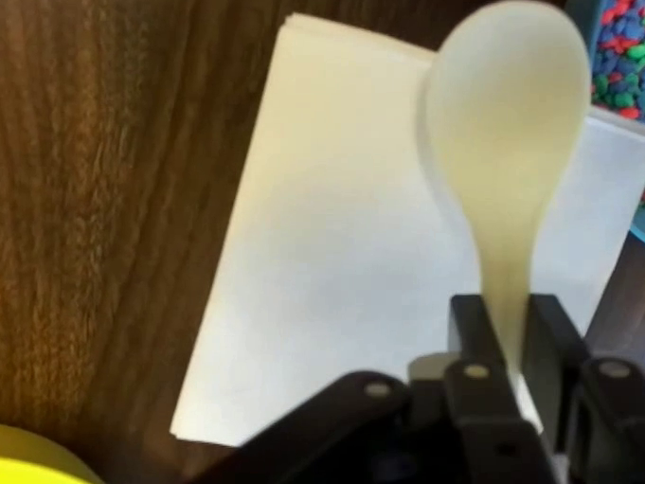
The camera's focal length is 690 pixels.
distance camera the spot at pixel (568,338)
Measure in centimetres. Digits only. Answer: 14
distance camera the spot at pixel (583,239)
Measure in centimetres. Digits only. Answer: 21
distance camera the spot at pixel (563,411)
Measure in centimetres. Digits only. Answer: 13
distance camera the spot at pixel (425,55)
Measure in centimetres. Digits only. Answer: 18
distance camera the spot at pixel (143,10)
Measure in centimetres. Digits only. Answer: 26
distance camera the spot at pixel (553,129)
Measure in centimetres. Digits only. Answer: 17
